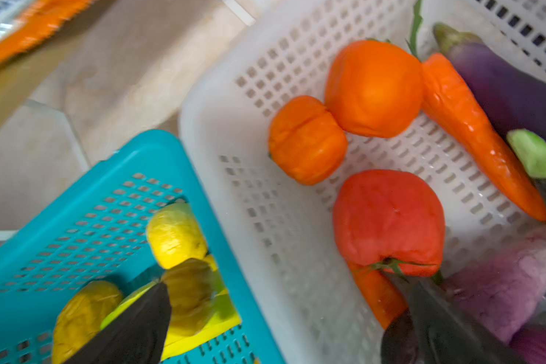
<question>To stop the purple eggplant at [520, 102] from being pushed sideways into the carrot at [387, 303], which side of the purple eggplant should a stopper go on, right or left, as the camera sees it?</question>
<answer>Left.</answer>
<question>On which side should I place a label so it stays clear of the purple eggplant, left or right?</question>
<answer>Left.</answer>
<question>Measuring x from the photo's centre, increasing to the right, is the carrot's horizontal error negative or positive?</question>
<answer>Positive.</answer>
